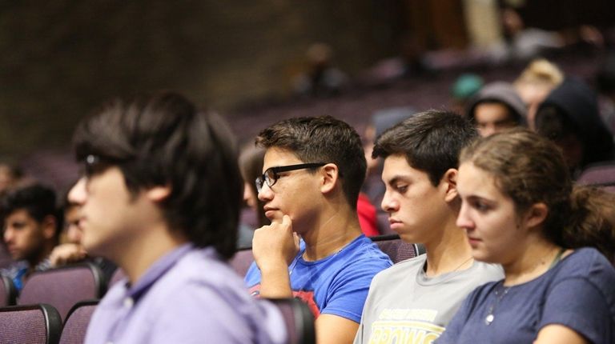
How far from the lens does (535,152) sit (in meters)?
3.56

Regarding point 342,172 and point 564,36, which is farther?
point 564,36

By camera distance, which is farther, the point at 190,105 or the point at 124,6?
the point at 124,6

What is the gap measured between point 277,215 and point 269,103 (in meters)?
16.9

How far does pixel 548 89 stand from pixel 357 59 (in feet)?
61.4

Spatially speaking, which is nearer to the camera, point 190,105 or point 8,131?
point 190,105

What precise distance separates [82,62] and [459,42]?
730cm

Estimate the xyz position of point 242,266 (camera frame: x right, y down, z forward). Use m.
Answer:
(-0.23, 0.33, 5.85)

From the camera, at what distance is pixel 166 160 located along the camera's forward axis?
9.23ft

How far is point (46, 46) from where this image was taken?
23.3 metres

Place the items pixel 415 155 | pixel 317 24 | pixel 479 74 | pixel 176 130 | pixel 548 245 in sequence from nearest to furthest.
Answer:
pixel 176 130 → pixel 548 245 → pixel 415 155 → pixel 479 74 → pixel 317 24

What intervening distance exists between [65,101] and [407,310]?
19.9 meters

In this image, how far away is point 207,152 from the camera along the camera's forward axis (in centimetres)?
286

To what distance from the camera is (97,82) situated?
23859mm

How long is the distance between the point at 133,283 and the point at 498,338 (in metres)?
0.88

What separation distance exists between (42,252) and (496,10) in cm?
1947

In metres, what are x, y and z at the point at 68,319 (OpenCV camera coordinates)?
(-0.77, 0.47, 5.30)

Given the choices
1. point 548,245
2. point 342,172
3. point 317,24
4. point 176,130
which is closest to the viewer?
point 176,130

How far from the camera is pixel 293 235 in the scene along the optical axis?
4.87 metres

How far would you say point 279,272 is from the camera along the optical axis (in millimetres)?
4449

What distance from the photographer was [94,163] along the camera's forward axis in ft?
9.50

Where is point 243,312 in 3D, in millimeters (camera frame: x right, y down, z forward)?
(-105, 229, 2695)

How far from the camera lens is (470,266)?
4.26m
